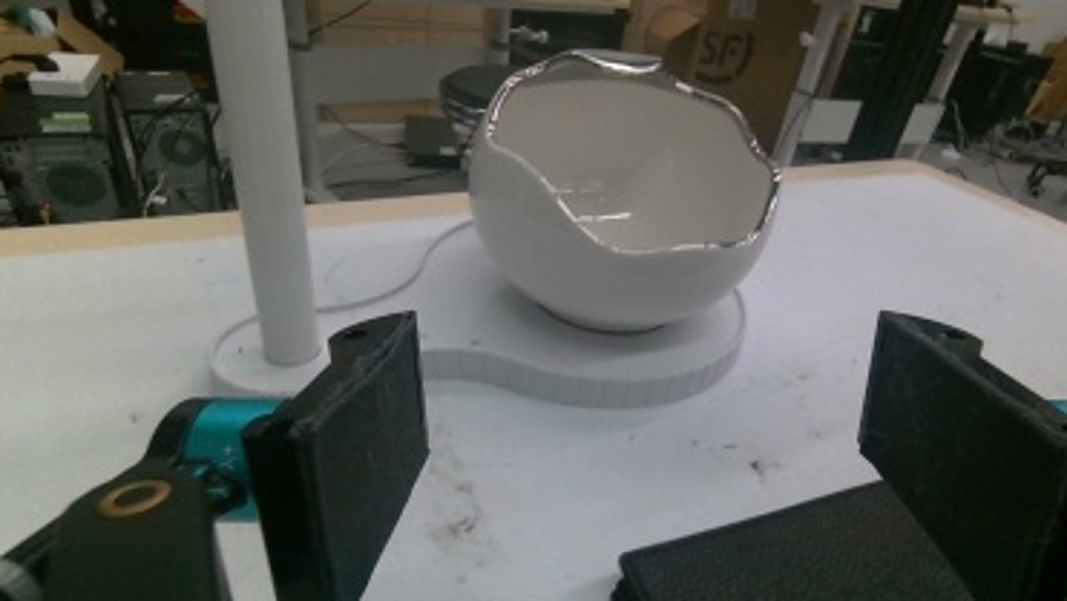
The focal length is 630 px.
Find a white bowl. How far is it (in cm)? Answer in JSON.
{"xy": [625, 179], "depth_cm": 32.8}
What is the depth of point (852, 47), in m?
2.35
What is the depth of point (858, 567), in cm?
19.5
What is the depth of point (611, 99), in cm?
29.6
